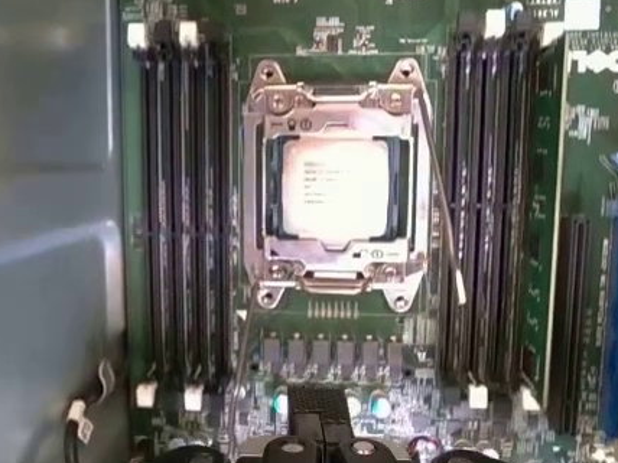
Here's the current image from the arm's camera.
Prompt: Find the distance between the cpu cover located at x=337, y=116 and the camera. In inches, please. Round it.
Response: Roughly 9 inches

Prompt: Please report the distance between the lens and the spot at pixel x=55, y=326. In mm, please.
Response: Roughly 193 millimeters

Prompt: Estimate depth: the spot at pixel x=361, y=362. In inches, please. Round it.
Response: Roughly 9 inches

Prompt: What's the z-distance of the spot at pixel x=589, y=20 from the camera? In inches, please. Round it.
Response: Roughly 9 inches

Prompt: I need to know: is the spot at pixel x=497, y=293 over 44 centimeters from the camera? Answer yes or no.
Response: No

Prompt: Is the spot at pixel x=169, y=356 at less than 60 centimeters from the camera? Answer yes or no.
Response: Yes

